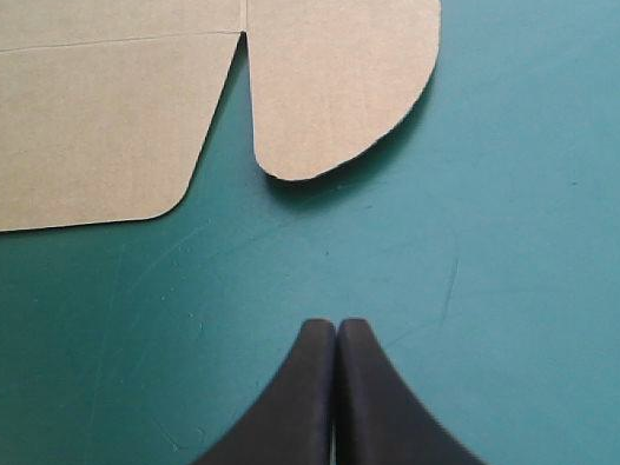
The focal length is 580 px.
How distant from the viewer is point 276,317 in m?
0.228

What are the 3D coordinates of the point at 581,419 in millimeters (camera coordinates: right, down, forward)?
(93, 64, 201)

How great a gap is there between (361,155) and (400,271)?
54 millimetres

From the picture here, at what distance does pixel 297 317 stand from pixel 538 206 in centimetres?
10.6

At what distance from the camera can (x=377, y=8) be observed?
0.270 meters

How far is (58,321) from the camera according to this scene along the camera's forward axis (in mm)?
234

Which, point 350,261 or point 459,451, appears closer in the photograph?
point 459,451

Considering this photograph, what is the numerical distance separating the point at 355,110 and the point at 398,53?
37 millimetres

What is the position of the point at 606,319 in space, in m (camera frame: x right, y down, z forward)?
(0.108, 0.032, 0.213)

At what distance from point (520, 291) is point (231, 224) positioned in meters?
0.118

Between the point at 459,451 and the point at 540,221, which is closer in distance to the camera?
the point at 459,451

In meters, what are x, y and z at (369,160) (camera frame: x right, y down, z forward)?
(0.025, -0.031, 0.247)

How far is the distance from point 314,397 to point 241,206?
0.539 feet

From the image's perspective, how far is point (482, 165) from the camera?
0.791 ft

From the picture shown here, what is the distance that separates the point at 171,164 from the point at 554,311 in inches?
6.54

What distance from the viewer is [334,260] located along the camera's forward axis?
0.767 ft

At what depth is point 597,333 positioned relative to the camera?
0.211 metres

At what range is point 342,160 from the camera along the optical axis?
23.8 centimetres

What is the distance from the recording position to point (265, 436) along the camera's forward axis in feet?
0.255

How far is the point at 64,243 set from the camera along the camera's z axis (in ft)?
0.806

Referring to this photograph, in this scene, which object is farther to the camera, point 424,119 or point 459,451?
point 424,119
